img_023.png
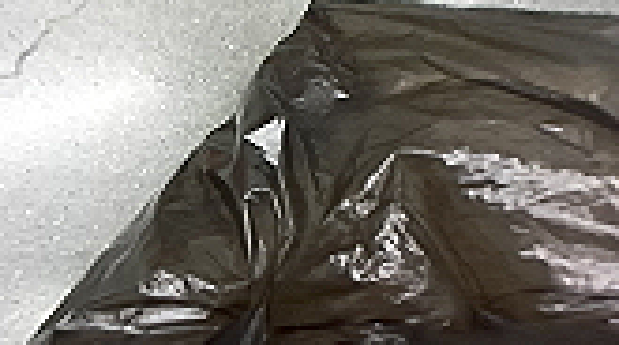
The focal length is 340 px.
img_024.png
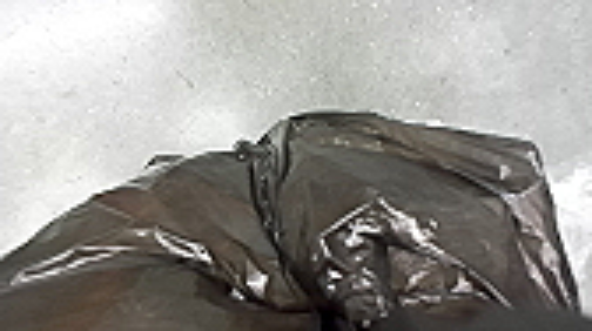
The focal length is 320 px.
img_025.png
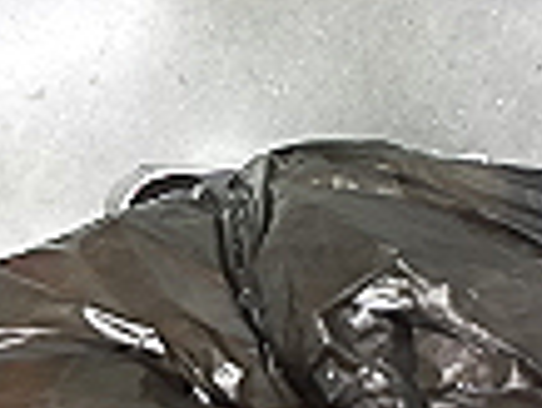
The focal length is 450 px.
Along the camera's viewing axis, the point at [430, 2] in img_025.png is 85.4 cm out.
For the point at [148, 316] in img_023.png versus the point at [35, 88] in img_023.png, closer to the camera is the point at [148, 316] in img_023.png.
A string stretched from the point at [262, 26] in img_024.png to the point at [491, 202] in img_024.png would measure 69.9 cm.
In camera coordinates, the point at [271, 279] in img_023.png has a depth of 12.0 cm.
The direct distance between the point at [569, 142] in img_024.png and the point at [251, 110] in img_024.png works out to 122.2 cm.
